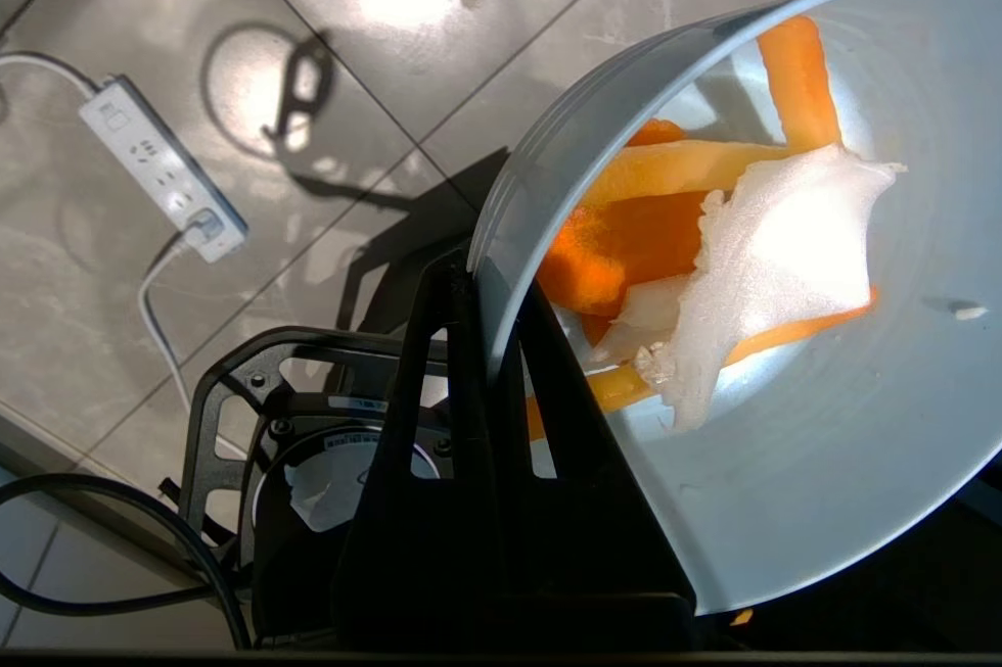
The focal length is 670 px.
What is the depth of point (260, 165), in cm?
76.2
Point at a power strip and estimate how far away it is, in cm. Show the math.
Pixel: (120, 116)
Endpoints: (98, 92), (234, 250)
Size in the image = √((234 - 98)² + (250 - 92)²) = 208 px
Actual size ≈ 21.2 cm
Distance = focal length · actual size / size in the image = 670 · 21.2 / 208 = 68.3 cm
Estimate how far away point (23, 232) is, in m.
0.75
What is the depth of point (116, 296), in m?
0.80
